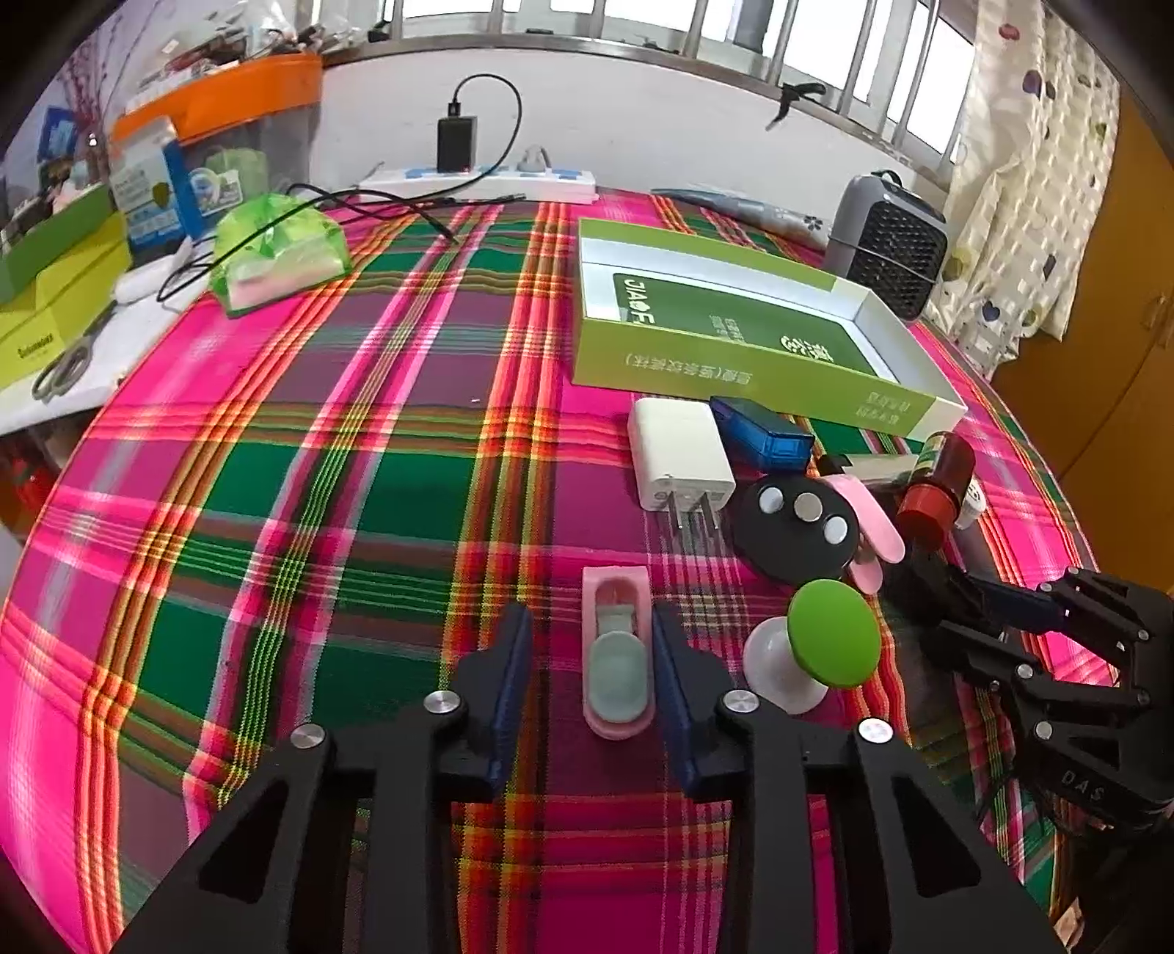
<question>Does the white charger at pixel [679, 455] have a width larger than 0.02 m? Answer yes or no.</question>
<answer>Yes</answer>
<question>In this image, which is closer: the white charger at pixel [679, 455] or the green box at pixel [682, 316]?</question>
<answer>The white charger</answer>
